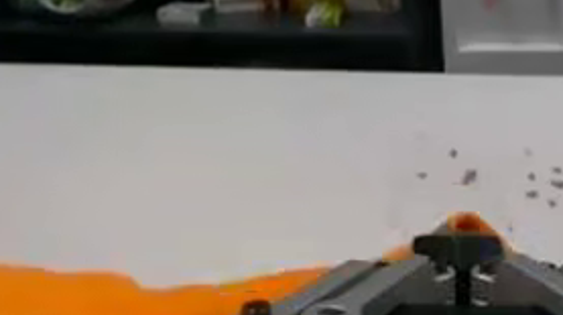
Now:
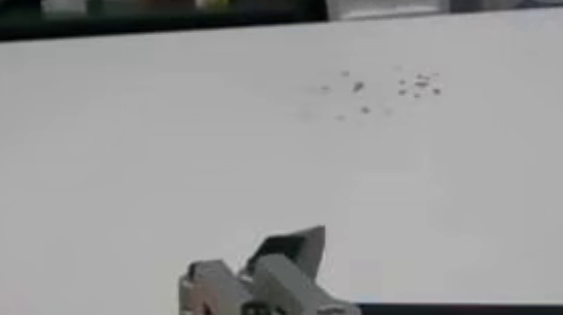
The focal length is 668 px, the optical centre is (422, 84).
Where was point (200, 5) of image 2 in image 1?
[310, 24]
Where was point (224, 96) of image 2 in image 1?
[287, 171]
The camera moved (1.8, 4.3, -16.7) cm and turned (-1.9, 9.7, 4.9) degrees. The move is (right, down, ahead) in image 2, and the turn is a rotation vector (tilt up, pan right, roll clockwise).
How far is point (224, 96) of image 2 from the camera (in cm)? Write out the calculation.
Match in image 1: (287, 171)
Lens distortion: small
Without the rotation = (287, 171) rotated by (1.9, -9.7, -4.9) degrees = (172, 169)
Disparity in y = 169 - 96 = 73 px
Pixels from centre = 169 - 84 = 85 px
Depth = (focal length * move down - pixels from centre * move ahead) / disparity = (668 * 4.3 - 85 * (-16.7)) / 73 = (2872.4 - (-1419.5)) / 73 = 4291.9 / 73 = 58.8 cm
